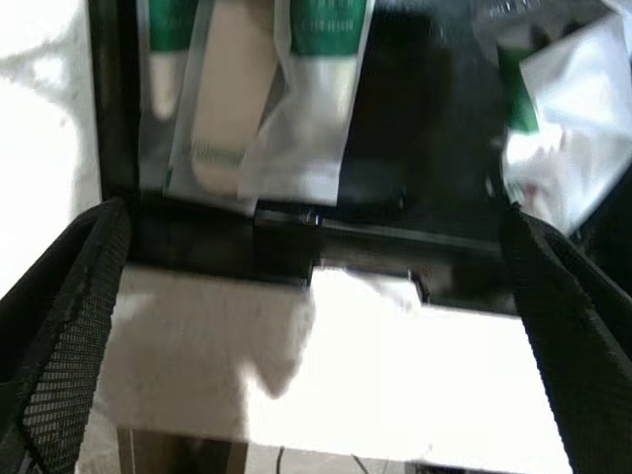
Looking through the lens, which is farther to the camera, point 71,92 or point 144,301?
point 144,301

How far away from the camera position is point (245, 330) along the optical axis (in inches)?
11.19

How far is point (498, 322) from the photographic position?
281 mm

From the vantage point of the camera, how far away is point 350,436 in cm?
32.4

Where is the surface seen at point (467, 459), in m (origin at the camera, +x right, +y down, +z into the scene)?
(0.090, 0.133, 0.332)

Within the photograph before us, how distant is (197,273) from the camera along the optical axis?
266 mm

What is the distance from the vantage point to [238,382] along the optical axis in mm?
303

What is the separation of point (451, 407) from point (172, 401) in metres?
0.158

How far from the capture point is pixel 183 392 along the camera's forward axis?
0.307 metres

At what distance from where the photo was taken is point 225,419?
0.318 metres

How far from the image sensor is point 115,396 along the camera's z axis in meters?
0.310

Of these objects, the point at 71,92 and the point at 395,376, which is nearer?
the point at 71,92

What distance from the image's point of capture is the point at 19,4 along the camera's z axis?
20.5 cm

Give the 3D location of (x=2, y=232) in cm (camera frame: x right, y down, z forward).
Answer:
(-15.0, -0.2, 25.3)

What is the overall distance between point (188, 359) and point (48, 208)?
0.354 ft

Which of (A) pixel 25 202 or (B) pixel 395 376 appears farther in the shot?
(B) pixel 395 376

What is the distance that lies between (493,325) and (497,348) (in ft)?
0.050

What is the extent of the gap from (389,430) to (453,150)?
0.174 meters

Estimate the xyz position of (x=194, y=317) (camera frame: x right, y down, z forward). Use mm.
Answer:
(-63, 41, 280)

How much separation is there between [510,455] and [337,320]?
0.469 feet

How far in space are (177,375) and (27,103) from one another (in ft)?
0.527
